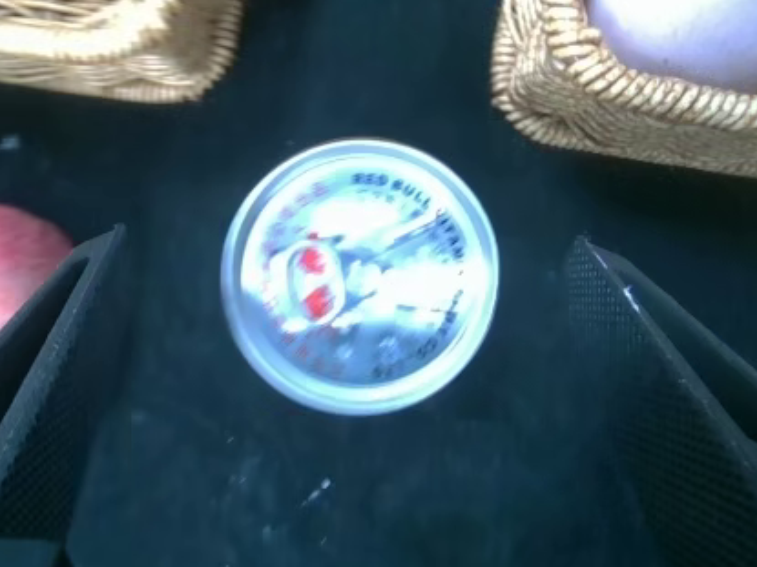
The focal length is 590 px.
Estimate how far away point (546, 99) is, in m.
0.183
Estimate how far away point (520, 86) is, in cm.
18.5
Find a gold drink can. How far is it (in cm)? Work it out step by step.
Position in the image: (360, 278)
Edge pixels: (221, 278), (497, 278)
Span in the image = 497 - 221 = 276 px
Real span ~ 6.0 cm
Distance = focal length * real span / span in the image = 590 * 6.0 / 276 = 12.8 cm
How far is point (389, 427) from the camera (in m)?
0.222
